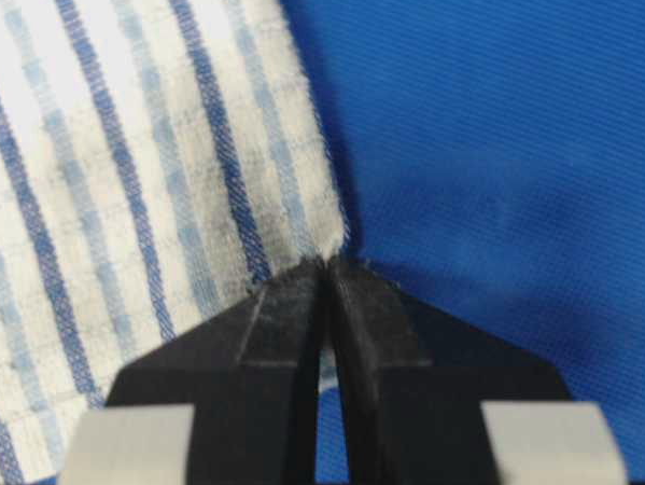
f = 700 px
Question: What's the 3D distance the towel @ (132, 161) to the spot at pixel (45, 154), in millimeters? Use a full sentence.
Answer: The estimated distance from the spot at pixel (45, 154) to the towel @ (132, 161) is 20 mm.

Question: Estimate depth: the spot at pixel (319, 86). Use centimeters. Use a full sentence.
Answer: In this image, the depth of the spot at pixel (319, 86) is roughly 16.4 cm.

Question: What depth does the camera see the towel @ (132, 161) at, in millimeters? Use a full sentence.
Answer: The towel @ (132, 161) appears at a camera distance of 160 mm.

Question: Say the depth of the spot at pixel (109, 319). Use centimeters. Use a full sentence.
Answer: The spot at pixel (109, 319) has a depth from the camera of 15.9 cm.

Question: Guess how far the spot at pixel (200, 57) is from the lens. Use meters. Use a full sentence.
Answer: The z-distance from the camera to the spot at pixel (200, 57) is 0.162 m.

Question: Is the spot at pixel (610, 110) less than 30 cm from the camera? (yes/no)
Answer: Yes.

